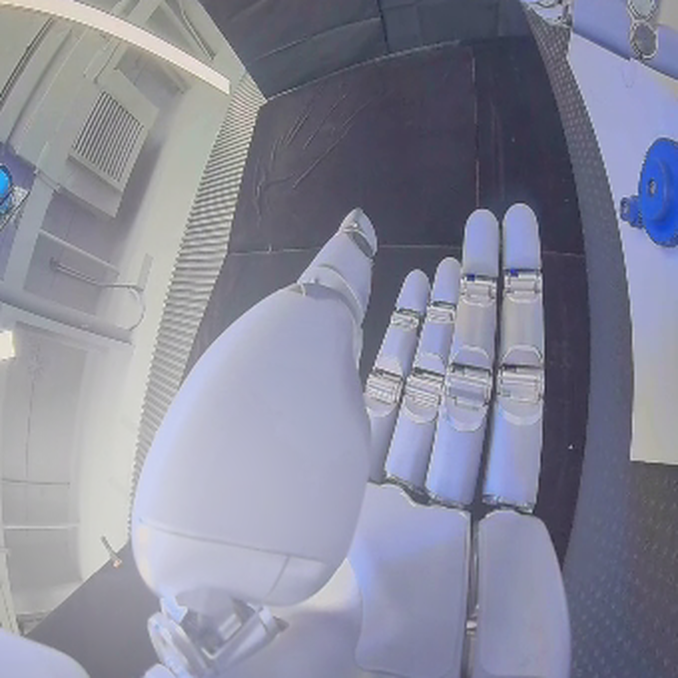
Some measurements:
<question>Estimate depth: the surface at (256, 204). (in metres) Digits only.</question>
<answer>1.080</answer>
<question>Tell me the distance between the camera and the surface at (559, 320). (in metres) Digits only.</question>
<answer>0.568</answer>
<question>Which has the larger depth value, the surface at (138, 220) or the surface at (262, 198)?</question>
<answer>surface at (138, 220)</answer>
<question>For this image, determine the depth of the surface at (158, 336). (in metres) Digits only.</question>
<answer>1.323</answer>
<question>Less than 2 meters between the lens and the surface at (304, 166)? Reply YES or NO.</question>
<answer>YES</answer>
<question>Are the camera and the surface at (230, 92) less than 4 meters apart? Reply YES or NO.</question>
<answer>YES</answer>
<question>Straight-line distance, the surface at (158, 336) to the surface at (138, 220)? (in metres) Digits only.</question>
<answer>0.985</answer>
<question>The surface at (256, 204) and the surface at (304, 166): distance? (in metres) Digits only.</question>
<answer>0.254</answer>
